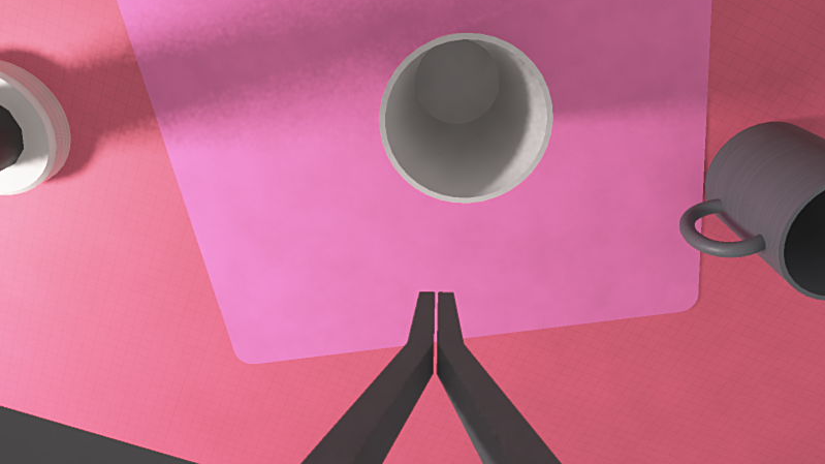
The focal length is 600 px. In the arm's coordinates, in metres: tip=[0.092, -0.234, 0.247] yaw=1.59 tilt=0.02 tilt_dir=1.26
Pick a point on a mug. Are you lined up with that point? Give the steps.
Mug: at (772, 195)
Spot straight below the gripper: (431, 91)
Gap right in the picture ≈ 0.204 m
Gap up in the picture ≈ -0.042 m
Picture right, in the arm's axes = (cos(yaw), sin(yaw)) = (cos(1.59), sin(1.59)) = (-0.019, 1.000)
Picture up, in the arm's axes = (-sin(yaw), cos(yaw)) = (-1.000, -0.019)
Move = gap right · picture right + gap up · picture up = 0.204 · (-0.019, 1.000) + (-0.042) · (-1.000, -0.019) = (0.038, 0.205) m
New position = tip + move = (0.092, -0.234) + (0.038, 0.205) = (0.130, -0.029) m
Length of the move = √(0.038² + 0.205²) = 0.208 m
Lined up (within 0.02 m)? 0.208 ≥ 0.02, so no
